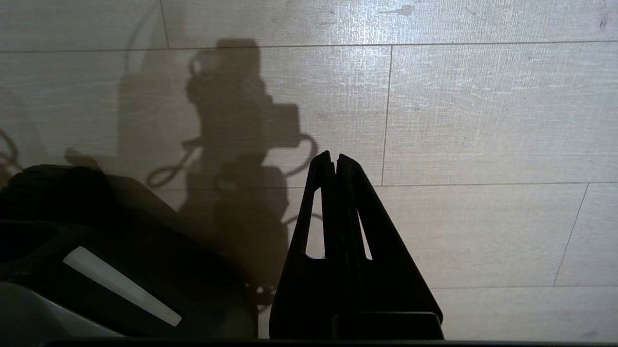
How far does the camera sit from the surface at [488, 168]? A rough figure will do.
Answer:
Roughly 46 cm from the viewpoint.
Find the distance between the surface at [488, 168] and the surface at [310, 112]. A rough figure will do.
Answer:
The distance is about 28 cm.
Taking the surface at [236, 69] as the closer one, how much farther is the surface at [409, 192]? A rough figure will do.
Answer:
The surface at [409, 192] is 7 cm farther back.
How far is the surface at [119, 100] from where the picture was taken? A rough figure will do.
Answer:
42 cm, roughly.
